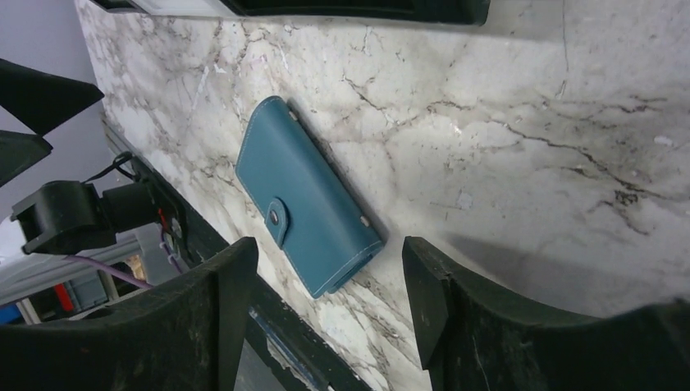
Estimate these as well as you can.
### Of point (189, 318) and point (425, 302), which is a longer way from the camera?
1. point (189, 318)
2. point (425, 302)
2

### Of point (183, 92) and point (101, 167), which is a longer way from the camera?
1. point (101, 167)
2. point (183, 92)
1

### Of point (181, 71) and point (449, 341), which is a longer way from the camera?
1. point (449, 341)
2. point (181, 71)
2

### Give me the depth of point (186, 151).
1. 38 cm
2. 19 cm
1

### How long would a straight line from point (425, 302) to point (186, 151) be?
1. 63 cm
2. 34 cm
2

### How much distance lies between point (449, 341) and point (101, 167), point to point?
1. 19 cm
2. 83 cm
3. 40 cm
2

